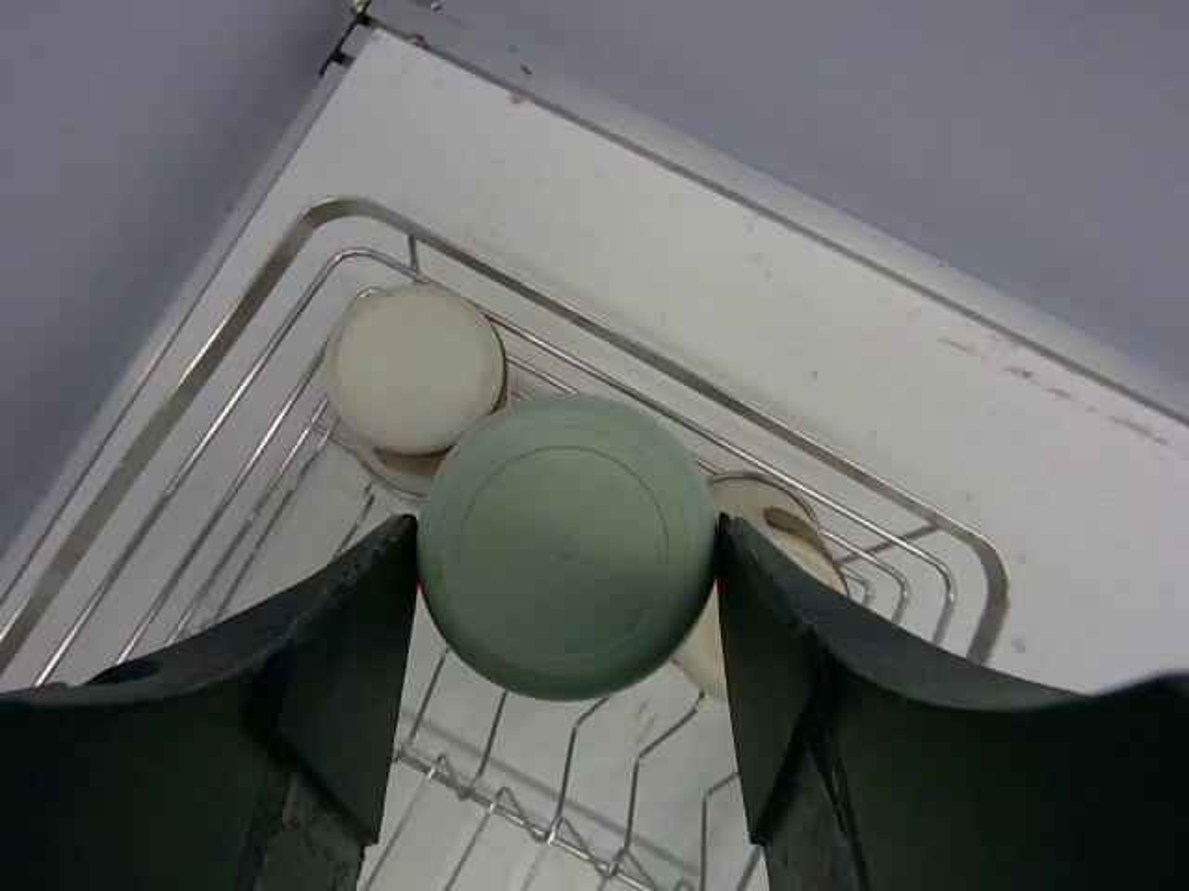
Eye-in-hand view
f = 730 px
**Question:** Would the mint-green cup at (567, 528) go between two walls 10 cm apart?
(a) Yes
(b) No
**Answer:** (a) Yes

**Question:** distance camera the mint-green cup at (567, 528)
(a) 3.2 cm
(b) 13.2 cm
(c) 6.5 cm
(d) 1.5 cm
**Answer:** (b) 13.2 cm

